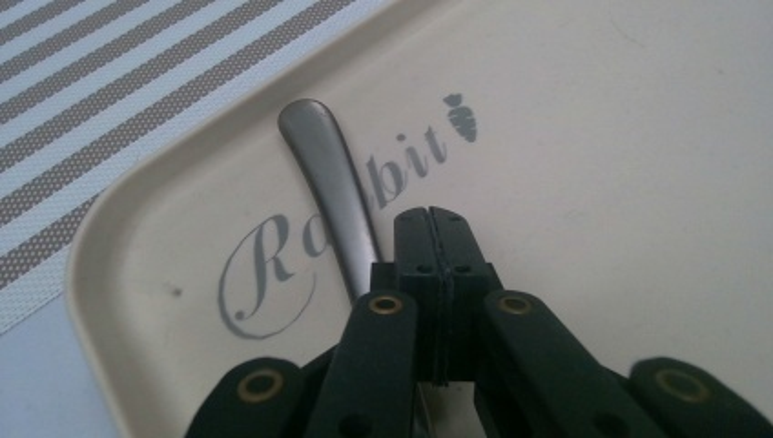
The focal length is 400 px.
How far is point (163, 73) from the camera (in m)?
0.15
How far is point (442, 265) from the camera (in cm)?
7.9
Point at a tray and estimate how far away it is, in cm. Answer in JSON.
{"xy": [562, 119], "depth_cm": 12.8}
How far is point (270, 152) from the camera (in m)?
0.13
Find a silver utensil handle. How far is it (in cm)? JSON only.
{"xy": [310, 130], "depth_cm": 13.0}
